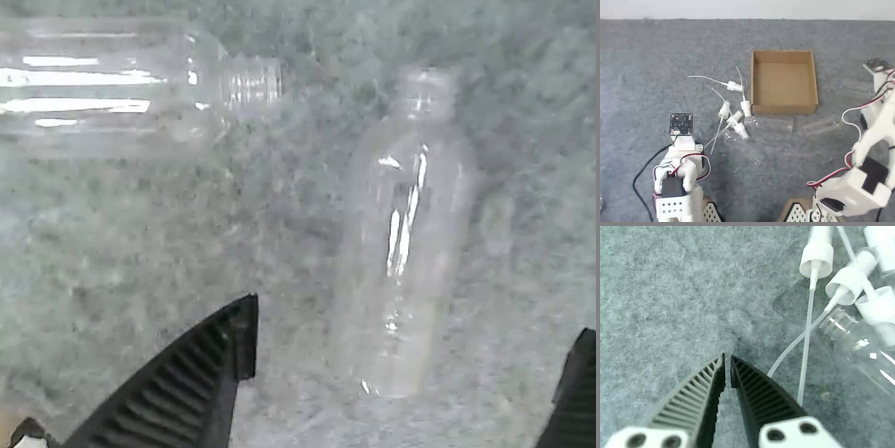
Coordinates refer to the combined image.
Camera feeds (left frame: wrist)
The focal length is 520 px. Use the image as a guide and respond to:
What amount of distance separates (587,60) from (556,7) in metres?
0.02

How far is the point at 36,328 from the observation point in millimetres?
228

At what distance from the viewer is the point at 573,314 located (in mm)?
220

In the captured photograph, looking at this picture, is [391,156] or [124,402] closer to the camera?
[124,402]

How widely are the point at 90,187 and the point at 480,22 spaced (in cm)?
15.5

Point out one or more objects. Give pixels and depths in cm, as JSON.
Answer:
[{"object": "small capless bottle", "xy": [404, 236], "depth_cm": 20.9}, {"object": "larger bottle", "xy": [84, 87], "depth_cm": 19.1}]

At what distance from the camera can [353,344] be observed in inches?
9.00

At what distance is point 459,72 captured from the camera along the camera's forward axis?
0.19 metres

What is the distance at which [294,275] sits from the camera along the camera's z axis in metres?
0.22

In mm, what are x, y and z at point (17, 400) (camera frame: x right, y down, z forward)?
(-128, 81, 242)

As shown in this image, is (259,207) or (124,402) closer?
(124,402)

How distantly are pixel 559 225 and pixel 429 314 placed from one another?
0.208ft

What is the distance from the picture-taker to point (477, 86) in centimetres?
18.7

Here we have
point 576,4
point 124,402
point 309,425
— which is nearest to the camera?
point 124,402

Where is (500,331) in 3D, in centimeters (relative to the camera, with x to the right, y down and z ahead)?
(8.8, 4.7, 22.4)

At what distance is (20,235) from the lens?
0.21 m

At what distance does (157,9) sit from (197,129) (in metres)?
0.04

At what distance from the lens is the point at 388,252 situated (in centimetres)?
21.2
